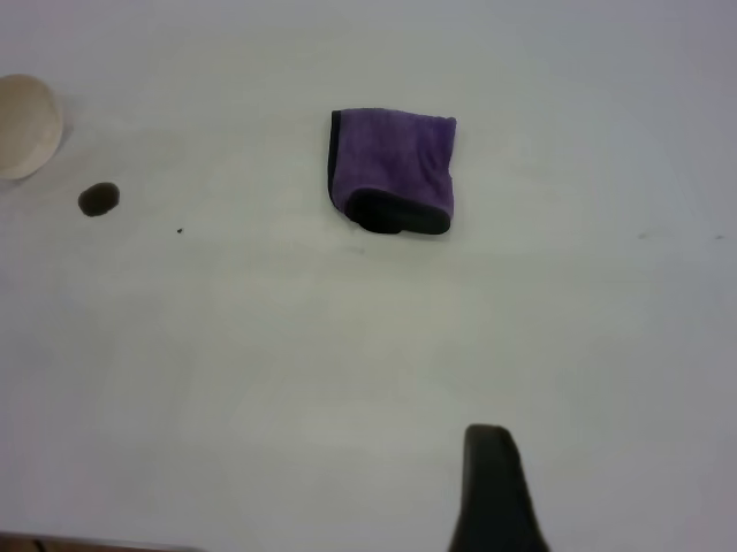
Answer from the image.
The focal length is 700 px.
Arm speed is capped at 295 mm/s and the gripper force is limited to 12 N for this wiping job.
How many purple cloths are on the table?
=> Just one
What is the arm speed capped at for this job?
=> 295 mm/s
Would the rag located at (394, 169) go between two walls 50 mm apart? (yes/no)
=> No.
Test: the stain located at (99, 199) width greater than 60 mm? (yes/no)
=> No.
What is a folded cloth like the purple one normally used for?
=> It is normally used for wiping or drying surfaces.
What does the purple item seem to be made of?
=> Soft, plush fabric
